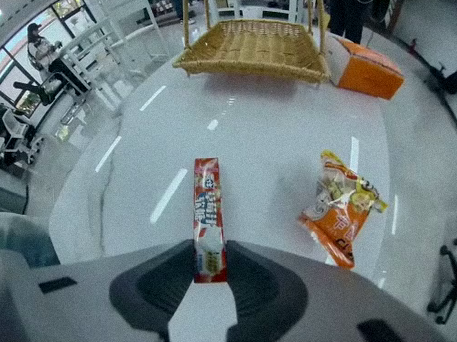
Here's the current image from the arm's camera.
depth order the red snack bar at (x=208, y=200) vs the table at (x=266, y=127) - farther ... the table
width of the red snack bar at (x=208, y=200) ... 2.4 cm
